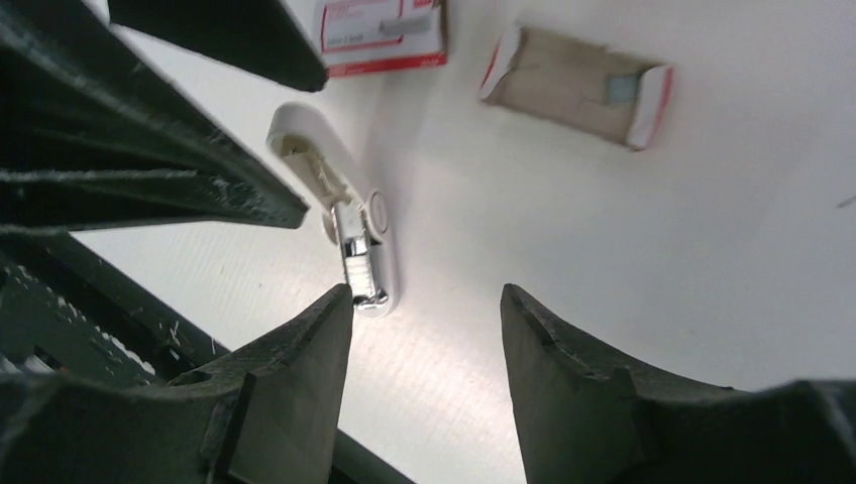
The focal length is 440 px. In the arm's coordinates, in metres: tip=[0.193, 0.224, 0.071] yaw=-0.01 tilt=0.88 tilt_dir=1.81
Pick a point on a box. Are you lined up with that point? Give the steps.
Box: pixel (557, 78)
Where the gripper would land, going straight down: (466, 271)
Offset right in the image: about 0.043 m
Offset up in the image: about 0.091 m
Image right, in the arm's axes = (cos(yaw), sin(yaw)) = (cos(-0.01), sin(-0.01)) = (1.000, -0.010)
Image up, in the arm's axes = (-sin(yaw), cos(yaw)) = (0.010, 1.000)
Move = offset right * image right + offset up * image up = 0.043 * (1.000, -0.010) + 0.091 * (0.010, 1.000) = (0.044, 0.091) m
New position = tip + move = (0.193, 0.224) + (0.044, 0.091) = (0.237, 0.315) m
Distance to move = sqrt(0.044^2 + 0.091^2) = 0.101 m
Lined up (within 0.02 m)? 0.101 >= 0.02, so no
